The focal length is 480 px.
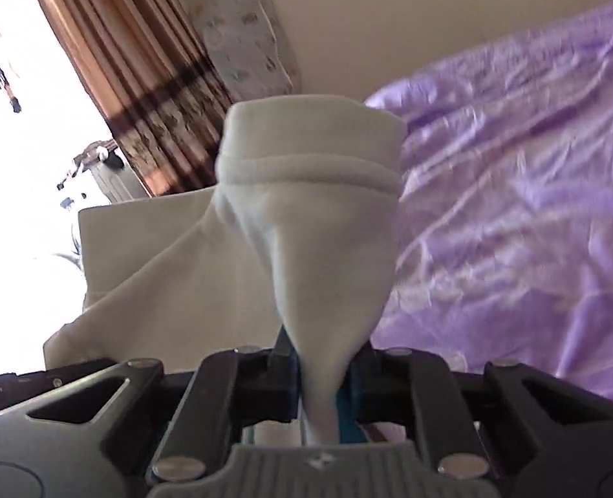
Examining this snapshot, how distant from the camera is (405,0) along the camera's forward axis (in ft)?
5.407

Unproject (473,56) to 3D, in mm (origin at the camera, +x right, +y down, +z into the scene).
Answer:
(362, -413, 951)

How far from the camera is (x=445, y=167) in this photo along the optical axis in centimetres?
62.8

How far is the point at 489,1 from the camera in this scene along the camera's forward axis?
151.0 centimetres

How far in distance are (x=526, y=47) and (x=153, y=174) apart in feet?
4.155

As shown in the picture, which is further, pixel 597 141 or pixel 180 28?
pixel 180 28

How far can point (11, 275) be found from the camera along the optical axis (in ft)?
7.346

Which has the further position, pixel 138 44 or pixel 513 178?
pixel 138 44

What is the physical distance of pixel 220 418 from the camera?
0.071 metres

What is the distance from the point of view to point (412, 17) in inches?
66.08

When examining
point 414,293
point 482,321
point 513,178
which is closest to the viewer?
point 482,321

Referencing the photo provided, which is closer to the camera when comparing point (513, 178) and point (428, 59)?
point (513, 178)

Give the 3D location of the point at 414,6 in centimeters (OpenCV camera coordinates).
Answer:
(40.8, -91.3, 164.9)

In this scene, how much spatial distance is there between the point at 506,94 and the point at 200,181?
1210 mm

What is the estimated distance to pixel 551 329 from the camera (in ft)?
1.185

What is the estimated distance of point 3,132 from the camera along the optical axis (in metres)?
2.333

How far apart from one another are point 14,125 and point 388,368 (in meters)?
2.971

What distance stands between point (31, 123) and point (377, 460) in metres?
2.997

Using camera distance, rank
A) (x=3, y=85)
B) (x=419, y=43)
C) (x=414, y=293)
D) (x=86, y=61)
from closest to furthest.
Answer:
(x=414, y=293)
(x=86, y=61)
(x=419, y=43)
(x=3, y=85)

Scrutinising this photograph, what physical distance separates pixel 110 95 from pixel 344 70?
37.70 inches

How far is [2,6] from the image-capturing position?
6.051ft

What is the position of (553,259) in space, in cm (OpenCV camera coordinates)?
(22.7, 1.2, 40.9)

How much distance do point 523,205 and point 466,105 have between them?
33.9 centimetres
